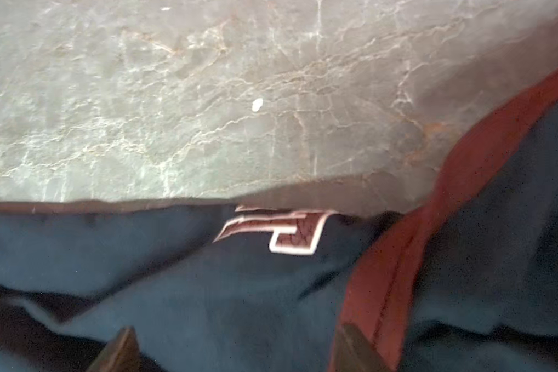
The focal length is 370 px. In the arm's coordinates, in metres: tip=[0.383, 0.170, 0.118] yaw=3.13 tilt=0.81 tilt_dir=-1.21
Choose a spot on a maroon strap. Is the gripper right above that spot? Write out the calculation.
Maroon strap: at (389, 301)
Going straight down, the gripper lands at: (293, 302)
Gap right in the image ~ 0.042 m
Gap up in the image ~ 0.003 m
Image right, in the arm's axes = (cos(yaw), sin(yaw)) = (cos(3.13), sin(3.13)) = (-1.000, 0.012)
Image up, in the arm's axes = (-sin(yaw), cos(yaw)) = (-0.012, -1.000)
Move = gap right * image right + gap up * image up = 0.042 * (-1.000, 0.012) + 0.003 * (-0.012, -1.000) = (-0.042, -0.002) m
New position = tip + move = (0.383, 0.170) + (-0.042, -0.002) = (0.341, 0.168) m
Length of the move = sqrt((-0.042)**2 + (-0.002)**2) = 0.042 m
Lined up (within 0.02 m)? 0.042 >= 0.02, so no
